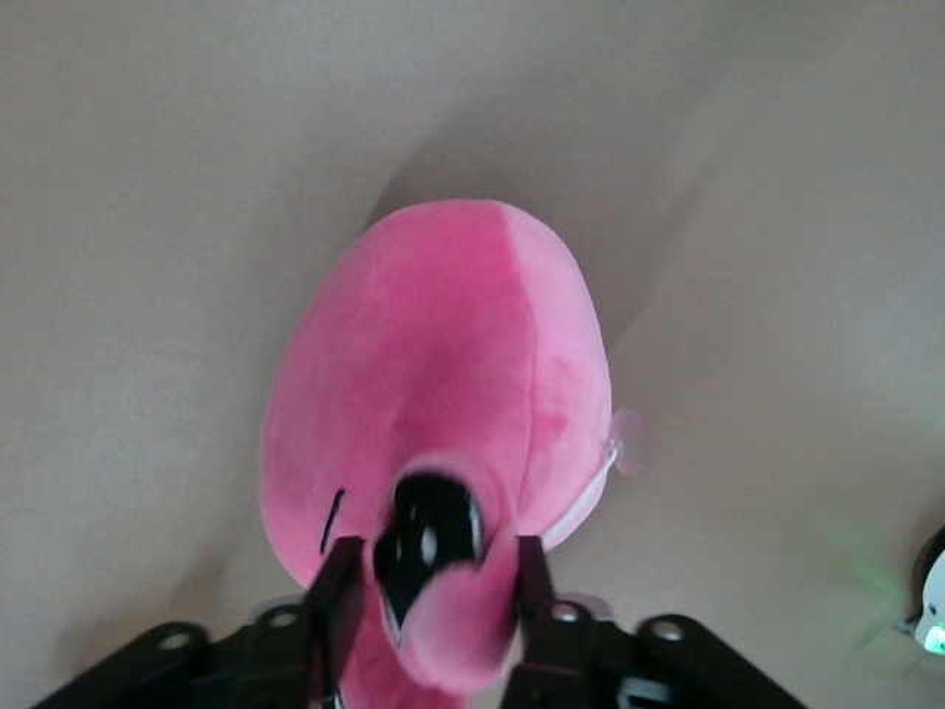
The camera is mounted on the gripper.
How far in front of the tool tip does the plush @ (443, 429) sit along the gripper's pointing direction, ignoring sideways offset? A rough figure will do. approx. 0.02 m
The plush @ (443, 429): how far above or below the gripper axis, as the wrist camera sees it? A rough figure will do. 0.03 m up
